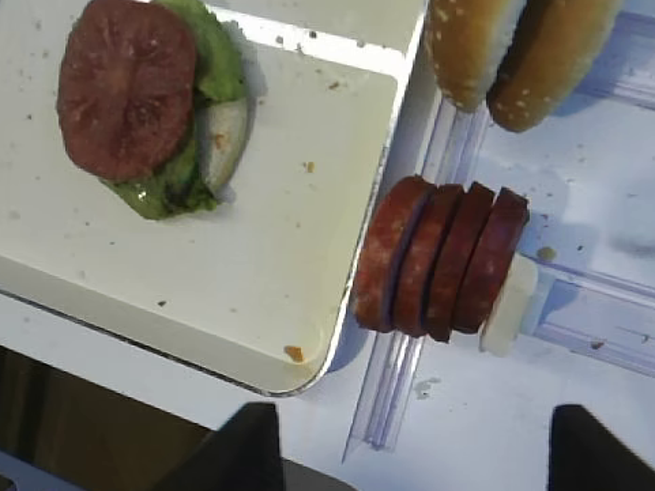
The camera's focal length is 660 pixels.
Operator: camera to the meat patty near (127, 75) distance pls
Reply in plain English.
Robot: The meat patty near (127, 75) sits 30.2 cm from the camera.
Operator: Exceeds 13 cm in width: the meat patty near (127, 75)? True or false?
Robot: false
